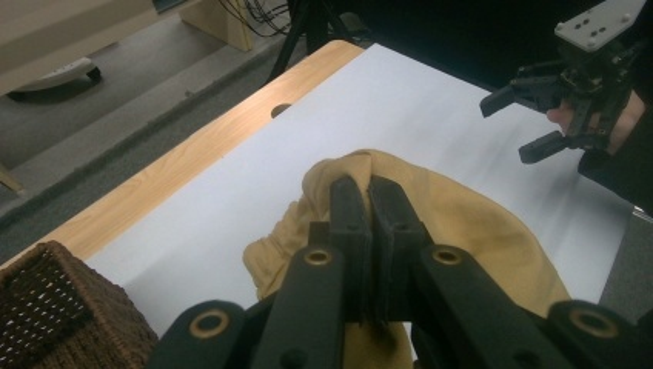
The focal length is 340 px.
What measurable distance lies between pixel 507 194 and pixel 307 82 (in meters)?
0.399

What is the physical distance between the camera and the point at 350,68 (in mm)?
635

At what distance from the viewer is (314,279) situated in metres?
0.065

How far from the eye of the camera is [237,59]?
5.571 ft

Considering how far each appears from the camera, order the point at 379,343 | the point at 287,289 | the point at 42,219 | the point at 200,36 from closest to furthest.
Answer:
the point at 287,289 → the point at 379,343 → the point at 42,219 → the point at 200,36

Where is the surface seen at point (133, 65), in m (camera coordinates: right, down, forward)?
(-0.987, -0.608, 1.690)

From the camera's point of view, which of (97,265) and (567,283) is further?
(97,265)

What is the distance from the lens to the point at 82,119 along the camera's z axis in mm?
1461

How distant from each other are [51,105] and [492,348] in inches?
78.53

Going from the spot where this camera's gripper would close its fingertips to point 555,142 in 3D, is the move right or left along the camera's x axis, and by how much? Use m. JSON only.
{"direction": "right", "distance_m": 0.216}

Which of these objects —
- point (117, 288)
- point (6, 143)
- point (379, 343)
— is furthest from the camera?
point (6, 143)

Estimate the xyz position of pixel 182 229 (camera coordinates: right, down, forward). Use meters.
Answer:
(-0.190, 0.060, 0.438)

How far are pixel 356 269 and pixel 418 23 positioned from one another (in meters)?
1.429

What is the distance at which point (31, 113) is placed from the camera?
1.491 metres

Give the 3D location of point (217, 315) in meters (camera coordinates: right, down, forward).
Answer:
(-0.020, 0.024, 0.060)

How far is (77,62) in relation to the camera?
1521 mm

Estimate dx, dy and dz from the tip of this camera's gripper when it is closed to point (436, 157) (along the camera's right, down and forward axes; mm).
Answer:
(154, -48, 386)

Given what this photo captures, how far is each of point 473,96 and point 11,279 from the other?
0.645 meters

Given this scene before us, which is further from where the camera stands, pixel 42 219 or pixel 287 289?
pixel 42 219

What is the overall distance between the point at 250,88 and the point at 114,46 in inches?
33.77

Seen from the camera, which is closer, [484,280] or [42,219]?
[484,280]

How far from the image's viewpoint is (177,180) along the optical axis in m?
0.509

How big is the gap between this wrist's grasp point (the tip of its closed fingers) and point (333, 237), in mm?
35

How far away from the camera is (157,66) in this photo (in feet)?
5.507

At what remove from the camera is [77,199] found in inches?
48.65

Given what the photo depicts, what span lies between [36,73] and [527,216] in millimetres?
1496

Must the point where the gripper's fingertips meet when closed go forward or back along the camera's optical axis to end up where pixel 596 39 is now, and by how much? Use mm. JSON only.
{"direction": "forward", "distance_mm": 191}
